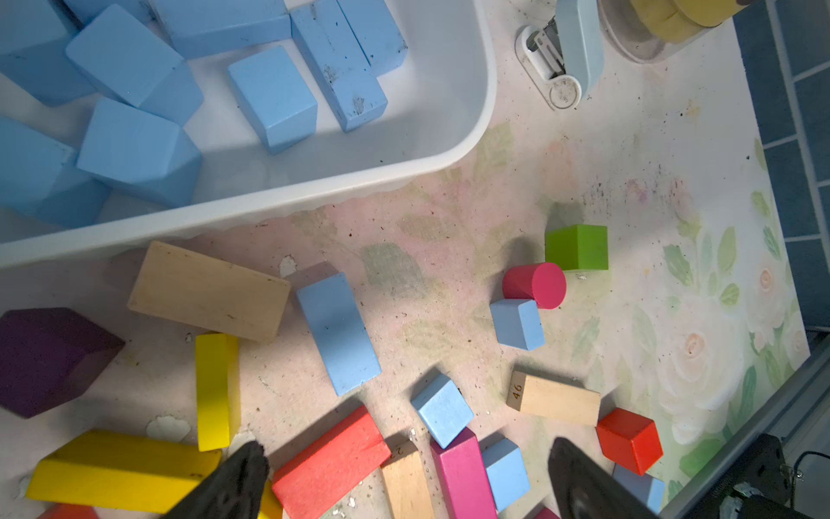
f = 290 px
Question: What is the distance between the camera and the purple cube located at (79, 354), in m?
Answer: 0.117m

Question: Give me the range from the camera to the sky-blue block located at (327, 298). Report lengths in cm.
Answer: 16.1cm

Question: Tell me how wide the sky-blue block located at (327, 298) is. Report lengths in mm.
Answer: 27mm

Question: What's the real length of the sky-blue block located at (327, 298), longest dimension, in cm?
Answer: 5.9cm

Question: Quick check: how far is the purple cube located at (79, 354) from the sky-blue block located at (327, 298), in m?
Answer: 0.100m

